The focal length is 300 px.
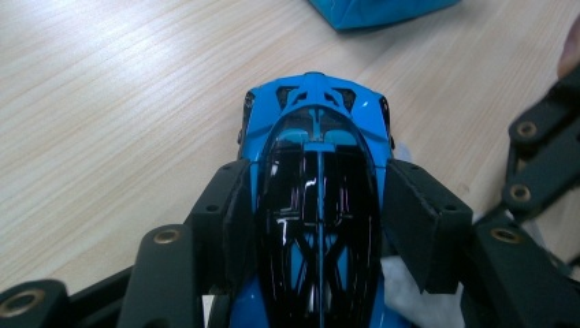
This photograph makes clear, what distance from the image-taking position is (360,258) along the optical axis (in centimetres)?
8.5

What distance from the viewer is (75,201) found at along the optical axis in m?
0.134

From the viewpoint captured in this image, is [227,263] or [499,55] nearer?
[227,263]

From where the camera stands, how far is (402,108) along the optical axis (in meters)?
0.168

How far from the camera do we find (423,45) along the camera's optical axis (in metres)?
0.197

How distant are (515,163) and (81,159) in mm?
188

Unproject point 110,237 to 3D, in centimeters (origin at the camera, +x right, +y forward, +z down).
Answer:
(-7.7, 12.7, 3.1)

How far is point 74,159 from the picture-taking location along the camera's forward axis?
0.479ft

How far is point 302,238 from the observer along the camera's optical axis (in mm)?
85

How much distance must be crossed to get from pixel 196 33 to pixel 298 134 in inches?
5.27

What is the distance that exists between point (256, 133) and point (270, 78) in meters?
0.074

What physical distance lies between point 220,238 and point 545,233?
14.6cm

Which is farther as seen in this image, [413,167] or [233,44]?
[233,44]

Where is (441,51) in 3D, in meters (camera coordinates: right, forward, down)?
(0.100, 0.195, -0.075)

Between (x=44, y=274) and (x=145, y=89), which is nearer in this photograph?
(x=44, y=274)

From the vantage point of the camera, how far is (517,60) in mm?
192

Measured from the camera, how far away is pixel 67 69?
0.585 ft
